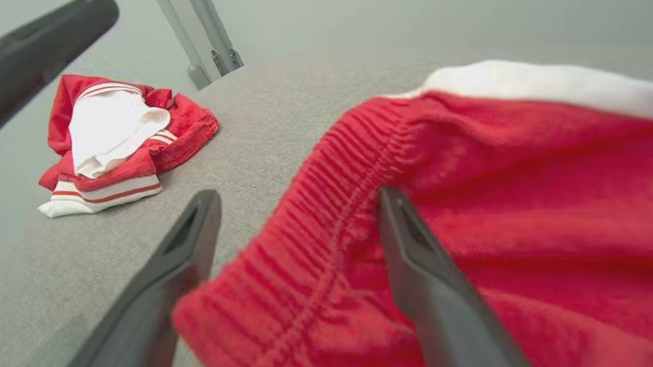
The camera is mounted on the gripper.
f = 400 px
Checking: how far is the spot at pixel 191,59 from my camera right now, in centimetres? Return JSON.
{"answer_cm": 102.1}

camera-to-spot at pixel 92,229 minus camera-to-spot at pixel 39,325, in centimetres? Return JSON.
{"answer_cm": 6.1}

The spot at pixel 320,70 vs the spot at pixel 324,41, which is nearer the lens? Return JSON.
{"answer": "spot at pixel 320,70"}

